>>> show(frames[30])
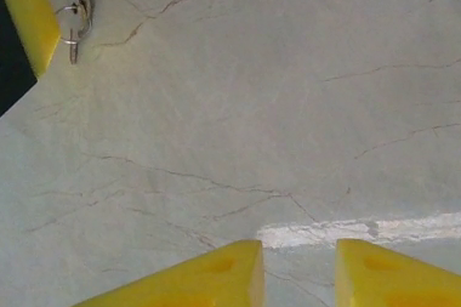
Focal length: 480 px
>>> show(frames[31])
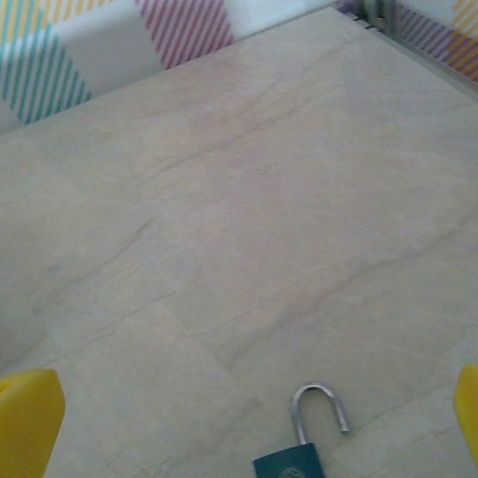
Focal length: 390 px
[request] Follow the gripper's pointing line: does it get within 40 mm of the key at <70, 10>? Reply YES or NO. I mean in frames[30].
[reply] NO
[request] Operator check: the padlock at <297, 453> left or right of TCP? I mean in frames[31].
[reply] right
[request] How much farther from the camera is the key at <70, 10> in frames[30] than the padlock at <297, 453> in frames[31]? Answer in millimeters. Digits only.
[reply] 57
